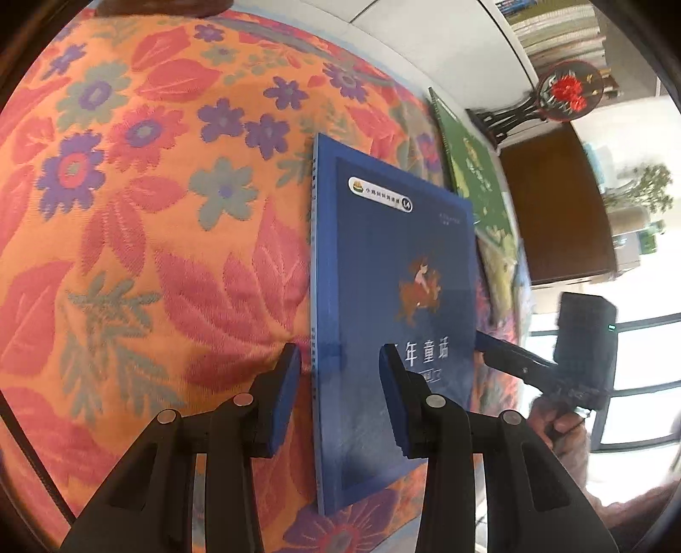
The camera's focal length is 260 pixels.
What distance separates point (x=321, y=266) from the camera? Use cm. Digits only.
12.9

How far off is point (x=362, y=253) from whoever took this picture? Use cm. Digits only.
14.6

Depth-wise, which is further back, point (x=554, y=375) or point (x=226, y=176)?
point (x=554, y=375)

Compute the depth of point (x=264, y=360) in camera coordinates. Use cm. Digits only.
10.9

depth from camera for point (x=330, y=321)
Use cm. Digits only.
12.8

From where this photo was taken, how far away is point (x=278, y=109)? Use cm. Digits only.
12.7

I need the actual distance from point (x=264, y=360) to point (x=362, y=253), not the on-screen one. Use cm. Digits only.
7.8

